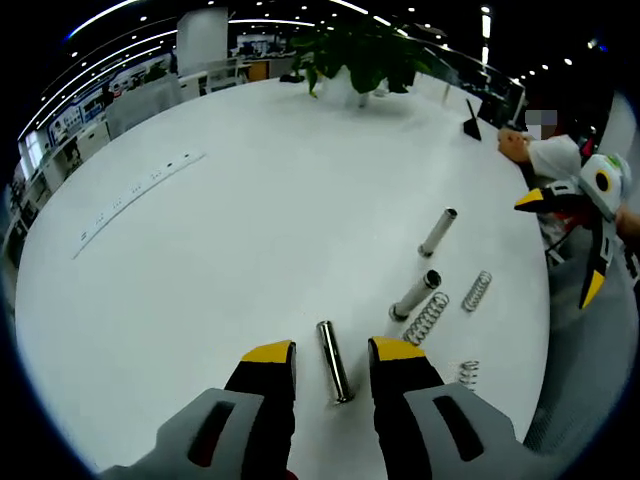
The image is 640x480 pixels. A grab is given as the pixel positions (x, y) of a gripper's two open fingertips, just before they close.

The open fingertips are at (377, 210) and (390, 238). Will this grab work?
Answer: No

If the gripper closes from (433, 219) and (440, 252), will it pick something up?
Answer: Yes

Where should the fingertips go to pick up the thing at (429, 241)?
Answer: [[416, 223], [456, 244]]

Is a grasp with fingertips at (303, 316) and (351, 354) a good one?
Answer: No

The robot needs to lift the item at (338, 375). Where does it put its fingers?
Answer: [[311, 367], [356, 357]]

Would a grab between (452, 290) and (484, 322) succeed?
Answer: No

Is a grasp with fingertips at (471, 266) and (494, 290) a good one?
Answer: Yes

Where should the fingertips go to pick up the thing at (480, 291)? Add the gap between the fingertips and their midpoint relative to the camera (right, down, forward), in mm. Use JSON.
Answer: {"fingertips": [[468, 267], [496, 295]], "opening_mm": 48, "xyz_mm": [168, 42, 185]}

